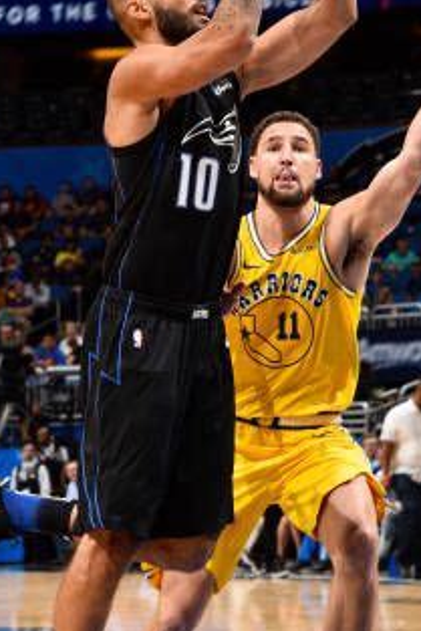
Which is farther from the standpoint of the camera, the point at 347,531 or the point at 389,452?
the point at 389,452

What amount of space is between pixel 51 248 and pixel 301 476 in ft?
78.2

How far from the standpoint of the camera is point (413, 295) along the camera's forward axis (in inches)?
1014

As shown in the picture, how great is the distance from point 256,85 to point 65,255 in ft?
77.5

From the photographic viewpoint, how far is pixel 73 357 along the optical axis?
2482cm

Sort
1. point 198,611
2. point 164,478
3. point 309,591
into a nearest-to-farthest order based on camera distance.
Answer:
point 164,478
point 198,611
point 309,591

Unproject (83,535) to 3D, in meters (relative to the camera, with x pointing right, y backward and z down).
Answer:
(-0.34, -5.40, 0.59)

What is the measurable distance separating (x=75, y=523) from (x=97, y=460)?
0.75 ft

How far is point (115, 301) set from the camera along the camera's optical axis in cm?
537

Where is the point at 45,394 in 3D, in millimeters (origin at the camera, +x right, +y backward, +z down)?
(-1945, -23708, 924)

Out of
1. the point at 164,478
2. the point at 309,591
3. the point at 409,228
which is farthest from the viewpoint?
the point at 409,228

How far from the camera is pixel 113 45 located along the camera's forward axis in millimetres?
35226

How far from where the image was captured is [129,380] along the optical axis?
17.3 feet

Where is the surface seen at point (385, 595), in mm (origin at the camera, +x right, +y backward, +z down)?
(1396, -16030, 2228)

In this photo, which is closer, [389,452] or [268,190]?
[268,190]

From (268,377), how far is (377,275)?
19930 mm

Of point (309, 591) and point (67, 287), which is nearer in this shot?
point (309, 591)

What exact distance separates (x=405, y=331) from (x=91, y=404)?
18142 mm

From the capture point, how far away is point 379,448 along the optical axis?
1846 cm

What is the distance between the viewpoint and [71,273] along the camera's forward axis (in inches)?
1145

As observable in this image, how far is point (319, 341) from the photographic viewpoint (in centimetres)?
640

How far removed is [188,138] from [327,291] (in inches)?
46.4

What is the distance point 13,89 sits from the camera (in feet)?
117
